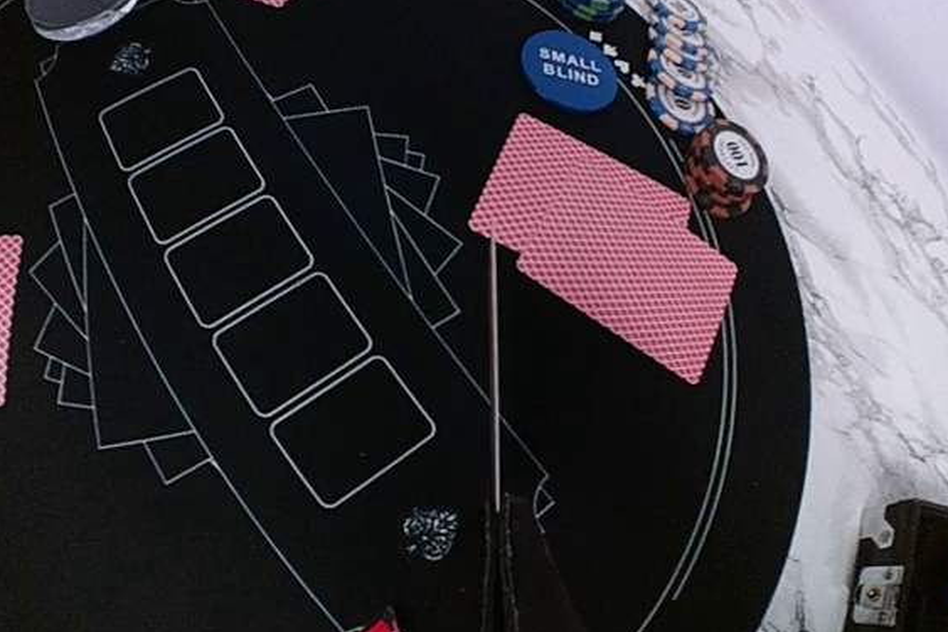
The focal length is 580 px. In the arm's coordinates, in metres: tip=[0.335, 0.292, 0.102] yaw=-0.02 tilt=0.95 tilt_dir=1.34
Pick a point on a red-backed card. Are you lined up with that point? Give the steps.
Red-backed card: at (627, 262)
Where the gripper would land if lowered straight down: (418, 515)
Error right in the image ≈ 0.083 m
Error up in the image ≈ 0.097 m
Image right, in the arm's axes = (cos(yaw), sin(yaw)) = (cos(-0.02), sin(-0.02)) = (1.000, -0.020)
Image up, in the arm's axes = (-sin(yaw), cos(yaw)) = (0.020, 1.000)
Move = error right × image right + error up × image up = 0.083 × (1.000, -0.020) + 0.097 × (0.020, 1.000) = (0.085, 0.095) m
Goal = tip + move = (0.335, 0.292) + (0.085, 0.095) = (0.420, 0.387) m
Length of the move = √(0.085² + 0.095²) = 0.127 m
Lined up (within 0.02 m)? 0.127 ≥ 0.02, so no
